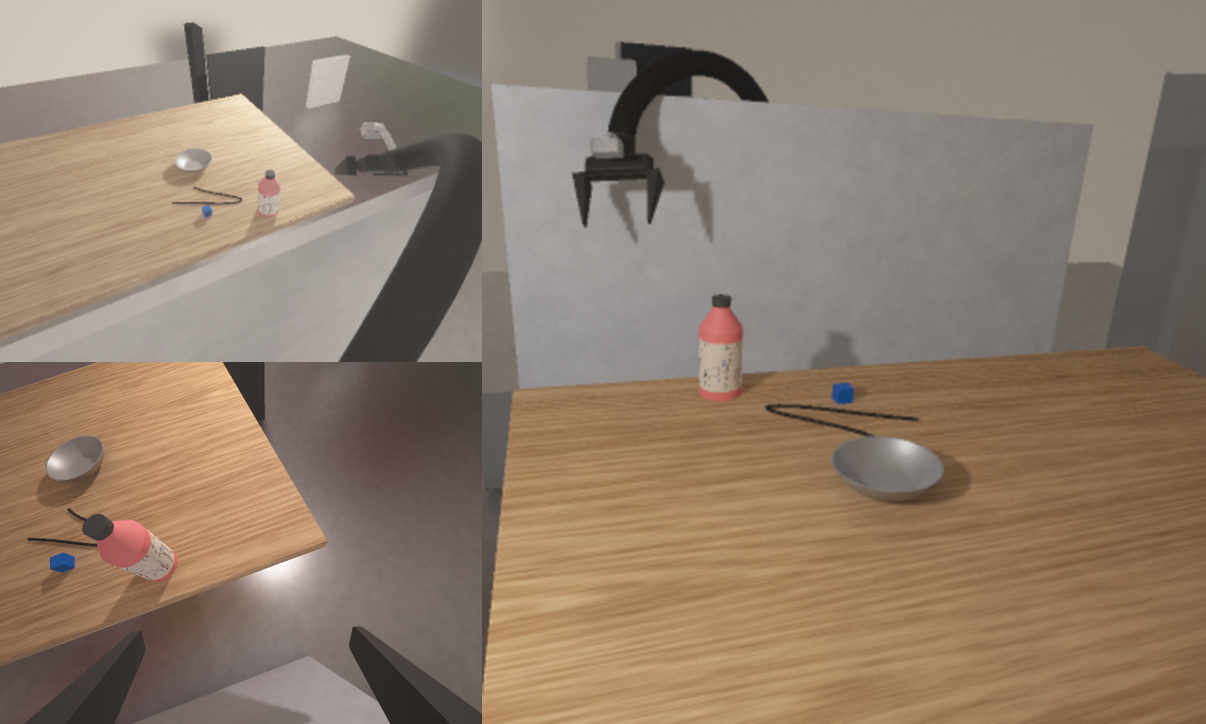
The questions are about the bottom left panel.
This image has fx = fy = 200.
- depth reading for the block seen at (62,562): 38 centimetres
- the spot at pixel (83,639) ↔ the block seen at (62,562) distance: 126 centimetres
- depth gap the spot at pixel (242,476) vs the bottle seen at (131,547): 18 centimetres
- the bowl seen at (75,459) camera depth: 52 centimetres
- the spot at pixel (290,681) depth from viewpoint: 77 centimetres
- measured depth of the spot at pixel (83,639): 127 centimetres
